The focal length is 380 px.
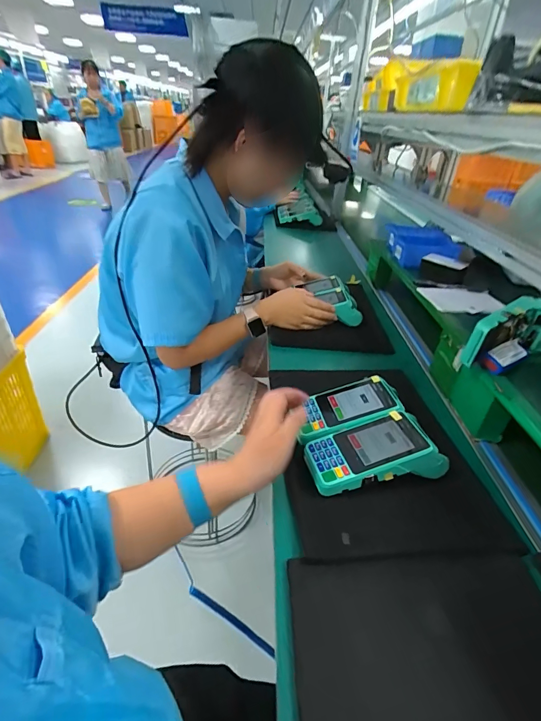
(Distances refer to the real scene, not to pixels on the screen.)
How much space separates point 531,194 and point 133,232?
1.104 meters

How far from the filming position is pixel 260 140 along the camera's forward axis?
0.667 metres

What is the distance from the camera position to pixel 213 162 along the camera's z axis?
0.653m

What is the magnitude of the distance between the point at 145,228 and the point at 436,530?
61.6 centimetres

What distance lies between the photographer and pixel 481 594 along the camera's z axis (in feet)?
1.161

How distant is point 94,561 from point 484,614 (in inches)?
13.84

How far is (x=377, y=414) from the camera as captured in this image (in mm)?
512

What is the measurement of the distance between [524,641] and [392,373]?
435 millimetres

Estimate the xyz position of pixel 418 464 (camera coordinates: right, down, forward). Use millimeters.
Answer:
(177, 124, 453)

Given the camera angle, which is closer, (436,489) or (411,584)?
(411,584)

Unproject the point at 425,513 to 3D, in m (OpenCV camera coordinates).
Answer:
(0.177, 0.174, 0.432)

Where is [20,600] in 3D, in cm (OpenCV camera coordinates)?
(-13.0, 12.5, 19.8)

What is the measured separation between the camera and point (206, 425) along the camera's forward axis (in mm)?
861

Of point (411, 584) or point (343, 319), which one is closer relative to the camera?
point (411, 584)

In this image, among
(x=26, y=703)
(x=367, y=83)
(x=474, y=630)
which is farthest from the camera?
(x=367, y=83)

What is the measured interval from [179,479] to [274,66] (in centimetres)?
60.0

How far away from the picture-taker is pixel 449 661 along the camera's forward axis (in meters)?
0.320

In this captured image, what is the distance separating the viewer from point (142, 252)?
686mm

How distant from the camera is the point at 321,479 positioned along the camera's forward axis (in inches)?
17.66

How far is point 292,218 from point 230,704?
143.7 cm

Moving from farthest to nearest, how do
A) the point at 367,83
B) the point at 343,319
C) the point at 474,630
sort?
1. the point at 367,83
2. the point at 343,319
3. the point at 474,630

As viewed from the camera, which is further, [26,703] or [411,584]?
[411,584]

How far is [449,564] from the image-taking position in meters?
0.381
